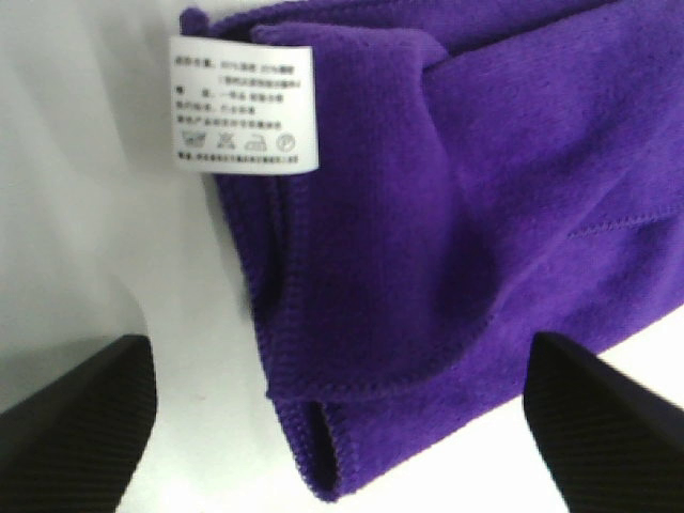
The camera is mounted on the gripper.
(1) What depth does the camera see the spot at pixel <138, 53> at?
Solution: 11.8cm
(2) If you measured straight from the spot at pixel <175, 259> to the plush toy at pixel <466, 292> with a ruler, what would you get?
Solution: no plush toy visible
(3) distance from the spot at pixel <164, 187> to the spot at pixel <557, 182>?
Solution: 10.8cm
